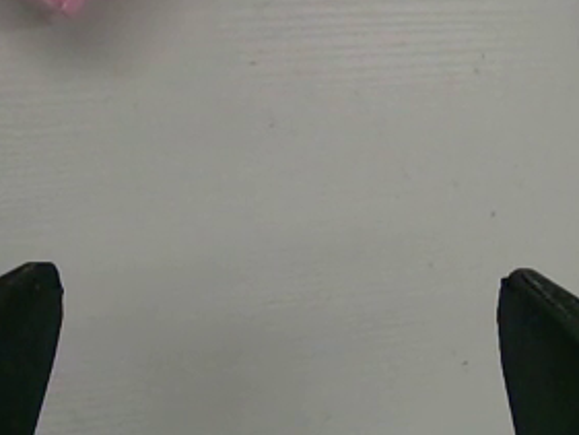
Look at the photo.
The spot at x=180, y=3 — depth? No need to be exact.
12 inches
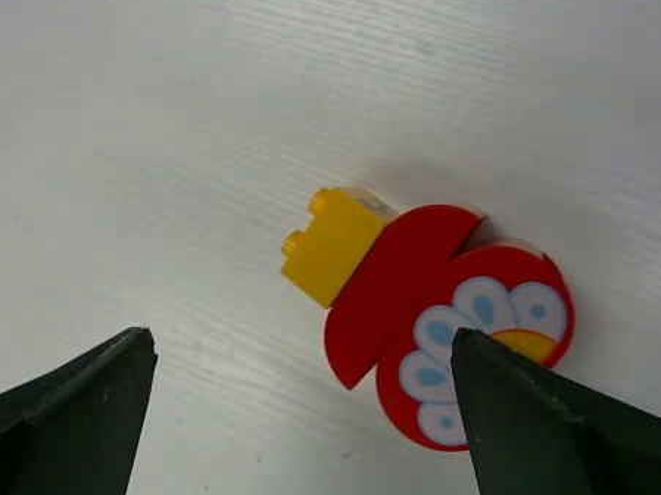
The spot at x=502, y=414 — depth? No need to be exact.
4 inches
